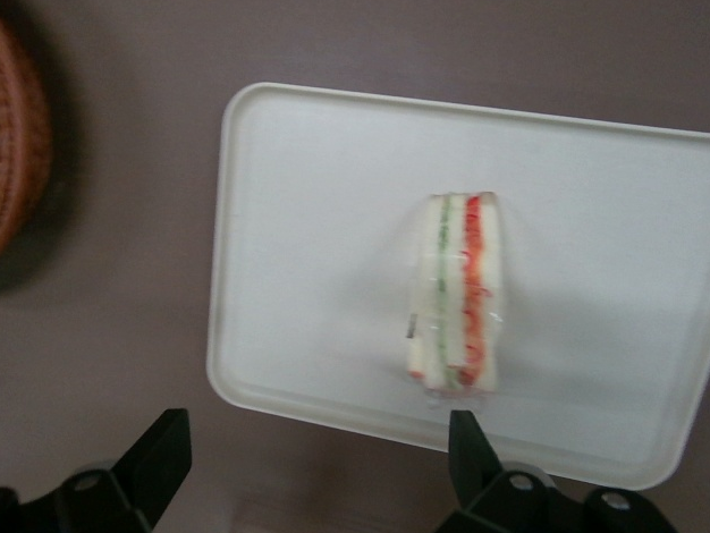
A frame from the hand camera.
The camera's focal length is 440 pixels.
[request] Which is the closer of the two, the surface at (148,385) or the surface at (429,327)?
[reply] the surface at (429,327)
[request] Order the surface at (140,89) and the surface at (438,251) by distance to the camera: which is closest?
[reply] the surface at (438,251)
[request] Camera distance of the surface at (204,310) in mm? No need to be exact.
[reply] 381mm
[request] The surface at (148,385) is how far from the surface at (454,118) in mm? No need to be exact.
[reply] 352mm
[request] Where along the depth axis is the surface at (643,305), counting from the camera in mm? No need to be exact.
[reply] 316mm
